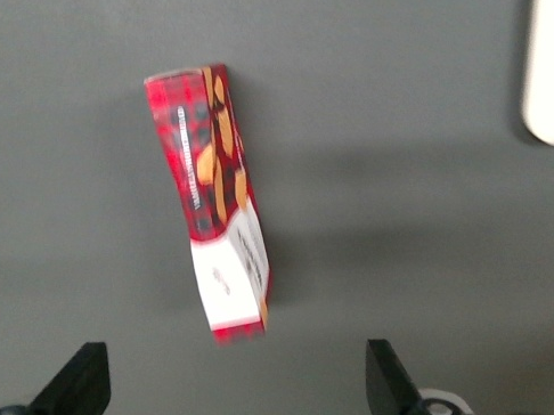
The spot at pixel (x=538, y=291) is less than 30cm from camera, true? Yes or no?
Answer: No.
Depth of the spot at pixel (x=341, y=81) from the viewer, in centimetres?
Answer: ~39.0cm.
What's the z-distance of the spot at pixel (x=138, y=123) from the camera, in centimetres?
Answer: ~40.1cm.
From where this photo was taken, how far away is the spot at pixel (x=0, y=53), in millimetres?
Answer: ~381mm.
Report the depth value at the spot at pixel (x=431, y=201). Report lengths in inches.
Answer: ~16.8in.
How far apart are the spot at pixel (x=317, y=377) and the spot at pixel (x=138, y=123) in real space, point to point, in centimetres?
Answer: ~32.8cm.
